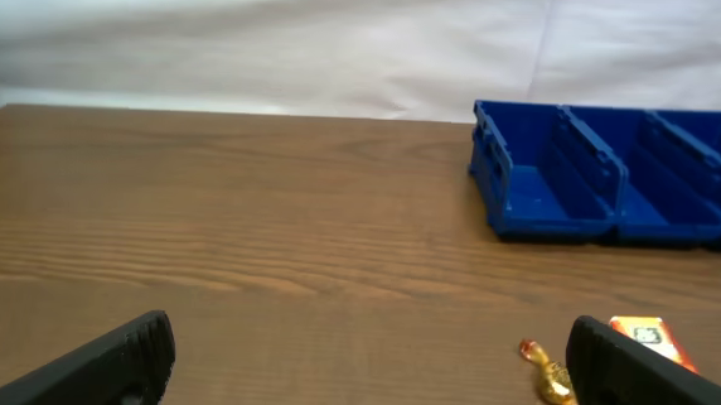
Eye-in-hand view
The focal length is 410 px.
Splitting the image down the middle and listing items per half, on which half's list, left or right, does the orange box at <646, 331> not appear?
Answer:
left
Which way should the gripper drift, right or left, to steer clear of the orange box at <646, 331>?
Answer:
left
I want a half-size crop that includes the gold candy at <553, 384>. Which half do I discard, left or right?
Answer:
left
